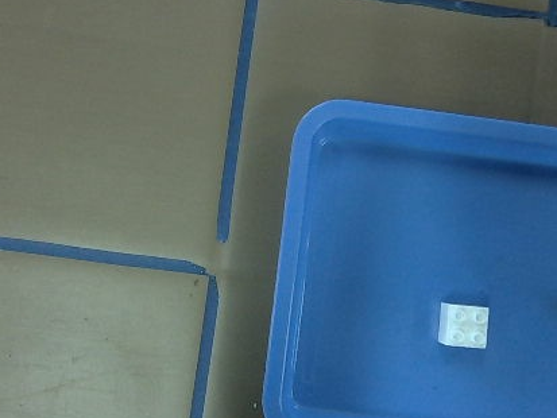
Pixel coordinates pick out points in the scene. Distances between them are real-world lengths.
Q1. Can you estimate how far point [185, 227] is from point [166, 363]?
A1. Best guess: 10.4 centimeters.

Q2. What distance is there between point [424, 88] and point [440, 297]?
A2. About 16.3 centimeters, straight-line.

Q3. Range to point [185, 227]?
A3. Roughly 48.4 centimeters.

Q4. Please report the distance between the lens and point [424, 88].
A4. Estimated at 49.5 centimeters.

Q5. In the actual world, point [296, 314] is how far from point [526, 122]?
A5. I get 23.6 centimeters.

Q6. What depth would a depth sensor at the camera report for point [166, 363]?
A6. Depth: 47.4 centimeters.

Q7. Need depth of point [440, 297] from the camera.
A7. Estimated at 49.0 centimeters.

